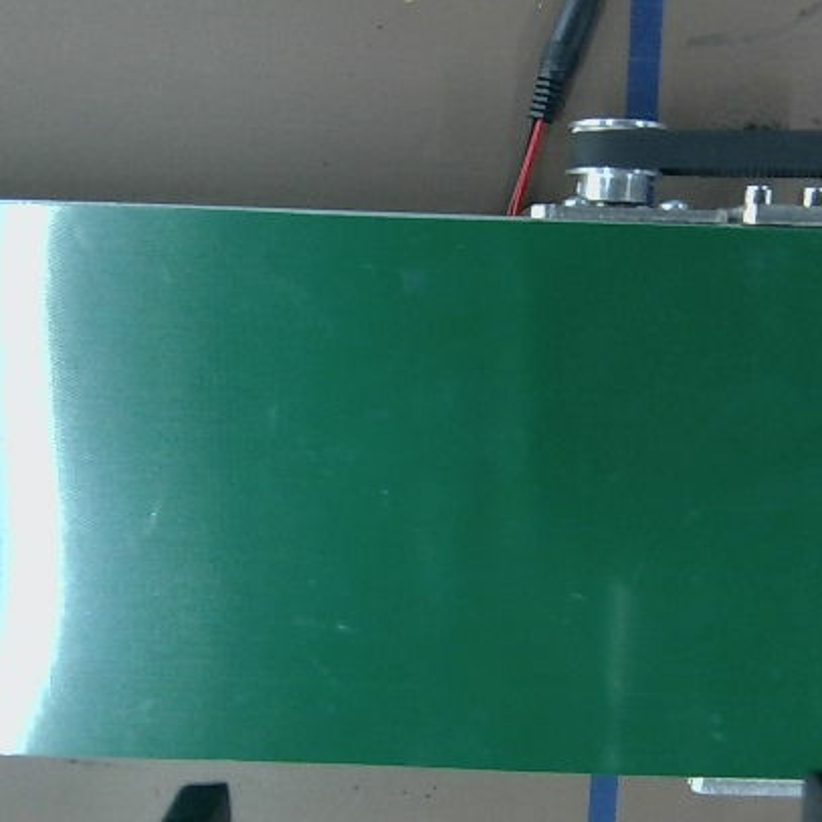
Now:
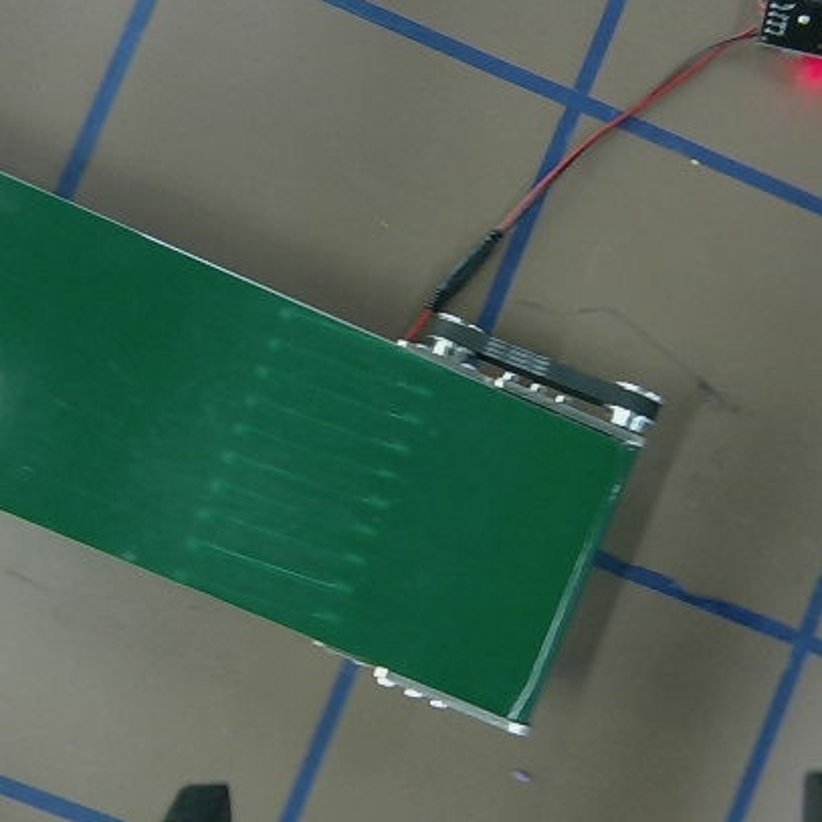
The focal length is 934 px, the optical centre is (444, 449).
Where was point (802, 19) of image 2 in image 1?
out of view
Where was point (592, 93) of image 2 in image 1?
out of view
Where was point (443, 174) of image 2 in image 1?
out of view
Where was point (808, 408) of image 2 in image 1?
out of view
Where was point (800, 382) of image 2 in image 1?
out of view
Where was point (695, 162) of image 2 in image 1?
out of view
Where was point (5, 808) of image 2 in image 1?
out of view
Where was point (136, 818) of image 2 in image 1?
out of view
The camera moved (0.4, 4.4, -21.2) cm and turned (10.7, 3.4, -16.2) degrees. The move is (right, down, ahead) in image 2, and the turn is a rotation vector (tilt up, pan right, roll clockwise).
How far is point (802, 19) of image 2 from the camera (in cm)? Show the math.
Match in image 1: out of view, so can't triangulate
Depth ≈ 51.1 cm
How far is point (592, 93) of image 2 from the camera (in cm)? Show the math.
Match in image 1: out of view, so can't triangulate
Depth ≈ 52.2 cm
